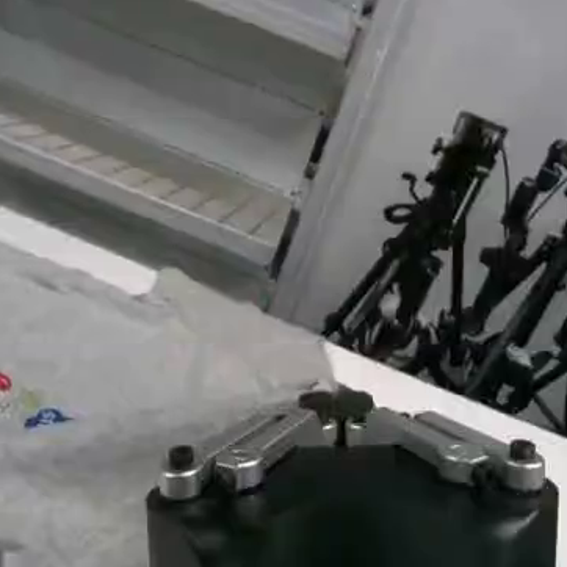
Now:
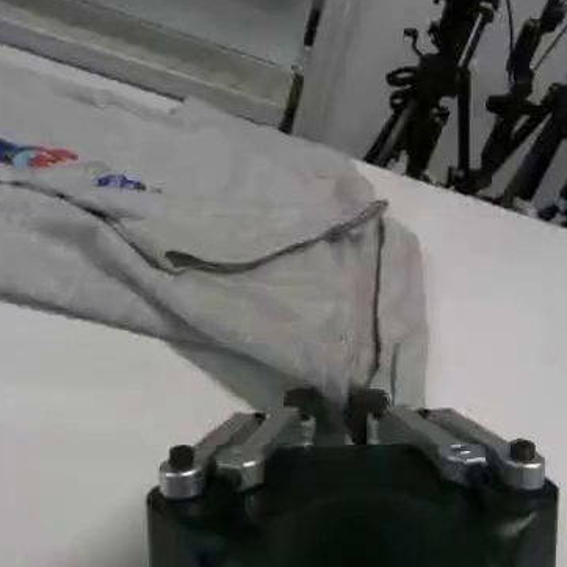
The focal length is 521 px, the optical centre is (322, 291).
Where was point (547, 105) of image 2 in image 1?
[542, 256]
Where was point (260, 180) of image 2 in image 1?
[219, 399]
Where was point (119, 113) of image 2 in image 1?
[81, 300]
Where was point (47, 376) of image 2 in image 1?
out of view
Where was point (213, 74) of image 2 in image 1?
[209, 202]
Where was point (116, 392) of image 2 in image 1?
out of view
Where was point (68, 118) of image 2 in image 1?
[19, 314]
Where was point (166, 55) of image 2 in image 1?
[165, 179]
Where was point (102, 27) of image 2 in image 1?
[106, 146]
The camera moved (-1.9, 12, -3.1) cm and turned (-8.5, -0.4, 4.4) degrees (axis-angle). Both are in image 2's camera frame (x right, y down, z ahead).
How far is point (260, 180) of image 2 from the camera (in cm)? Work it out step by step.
In image 1: (219, 399)
Lens distortion: small
With the camera's turn undone = (219, 399) rotated by (8.5, 0.4, -4.4) degrees = (230, 327)
Shift in y = 327 − 180 = 147 px
Pixels from centre = 327 − 291 = 36 px
Depth = (focal length × move down − pixels from centre × move ahead) / shift = (521 × 12 − 36 × (-3.1)) / 147 = (6252 − (-111.6)) / 147 = 6363.6 / 147 = 43.3 cm
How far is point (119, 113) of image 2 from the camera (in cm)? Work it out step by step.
In image 1: (81, 300)
Lens distortion: small
With the camera's turn undone = (81, 300) rotated by (8.5, 0.4, -4.4) degrees = (82, 241)
Shift in y = 241 − 113 = 128 px
Pixels from centre = 241 − 291 = -50 px
Depth = (focal length × move down − pixels from centre × move ahead) / shift = (521 × 12 − (-50) × (-3.1)) / 128 = (6252 − 155) / 128 = 6097 / 128 = 47.6 cm
